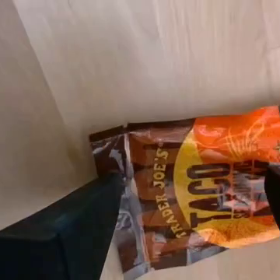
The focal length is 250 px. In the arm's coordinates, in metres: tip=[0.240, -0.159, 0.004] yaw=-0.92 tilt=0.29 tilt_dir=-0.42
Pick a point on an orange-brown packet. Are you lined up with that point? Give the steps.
Orange-brown packet: at (245, 179)
Spot straight below the gripper: (186, 176)
Gap right in the picture ≈ 0.028 m
Gap up in the picture ≈ -0.003 m
Picture right, in the arm's axes = (cos(yaw), sin(yaw)) = (cos(-0.92), sin(-0.92)) = (0.606, -0.796)
Picture up, in the arm's axes = (-sin(yaw), cos(yaw)) = (0.796, 0.606)
Move = gap right × picture right + gap up × picture up = 0.028 × (0.606, -0.796) + (-0.003) × (0.796, 0.606) = (0.015, -0.024) m
Goal = tip + move = (0.240, -0.159) + (0.015, -0.024) = (0.255, -0.183) m
Distance to move = √(0.015² + (-0.024)²) = 0.028 m
Lined up (within 0.02 m)? 0.028 ≥ 0.02, so no
